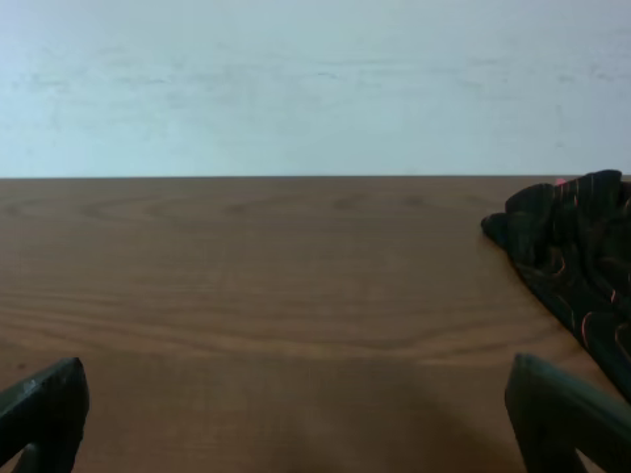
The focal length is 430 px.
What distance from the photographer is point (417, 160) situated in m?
0.592

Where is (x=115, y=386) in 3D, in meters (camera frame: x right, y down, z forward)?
(-0.143, 0.107, 0.296)

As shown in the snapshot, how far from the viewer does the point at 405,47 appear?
20.55 inches

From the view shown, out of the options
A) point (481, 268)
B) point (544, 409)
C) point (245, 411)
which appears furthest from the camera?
point (481, 268)

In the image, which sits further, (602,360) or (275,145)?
(275,145)

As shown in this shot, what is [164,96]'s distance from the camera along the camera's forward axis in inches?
22.06

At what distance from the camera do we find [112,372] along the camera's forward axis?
308mm

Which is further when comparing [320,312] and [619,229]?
[619,229]

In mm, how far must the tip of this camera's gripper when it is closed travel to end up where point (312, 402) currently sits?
206

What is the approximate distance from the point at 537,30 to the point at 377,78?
18.9cm

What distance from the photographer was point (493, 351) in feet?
1.063

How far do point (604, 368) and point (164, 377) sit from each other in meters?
0.312

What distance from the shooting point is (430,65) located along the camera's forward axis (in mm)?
531

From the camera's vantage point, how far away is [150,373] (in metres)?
0.307

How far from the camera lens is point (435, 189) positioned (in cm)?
56.3

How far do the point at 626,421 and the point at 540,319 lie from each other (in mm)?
318

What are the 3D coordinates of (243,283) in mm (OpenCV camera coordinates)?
(-67, 44, 398)

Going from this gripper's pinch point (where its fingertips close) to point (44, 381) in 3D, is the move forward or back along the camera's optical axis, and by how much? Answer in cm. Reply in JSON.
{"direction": "back", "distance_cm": 1.7}

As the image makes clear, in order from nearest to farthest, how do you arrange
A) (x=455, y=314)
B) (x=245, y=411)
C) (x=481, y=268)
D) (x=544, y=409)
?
(x=544, y=409)
(x=245, y=411)
(x=455, y=314)
(x=481, y=268)

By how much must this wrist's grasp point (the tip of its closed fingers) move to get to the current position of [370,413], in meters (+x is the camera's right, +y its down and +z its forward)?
(0.040, 0.080, 0.184)

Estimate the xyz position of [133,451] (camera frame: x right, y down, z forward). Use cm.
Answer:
(-11.2, 13.2, 25.5)

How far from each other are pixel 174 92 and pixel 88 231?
214 mm

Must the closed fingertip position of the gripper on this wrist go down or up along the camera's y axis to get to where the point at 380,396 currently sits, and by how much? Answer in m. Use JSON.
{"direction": "down", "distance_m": 0.073}

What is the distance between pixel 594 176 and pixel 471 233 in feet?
0.519

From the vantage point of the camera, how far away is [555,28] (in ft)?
1.666

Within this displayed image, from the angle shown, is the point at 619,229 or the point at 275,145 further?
the point at 275,145

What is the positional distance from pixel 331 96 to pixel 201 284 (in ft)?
0.994
